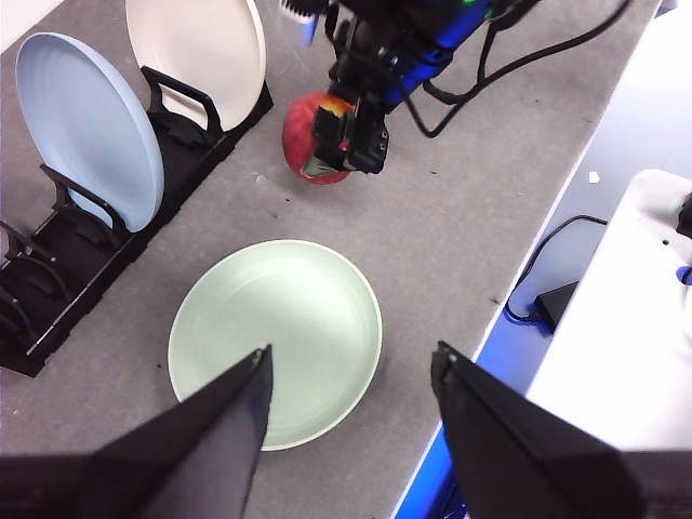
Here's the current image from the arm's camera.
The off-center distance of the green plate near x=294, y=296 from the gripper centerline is 2.3 inches to the left.
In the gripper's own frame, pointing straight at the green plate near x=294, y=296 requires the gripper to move down.
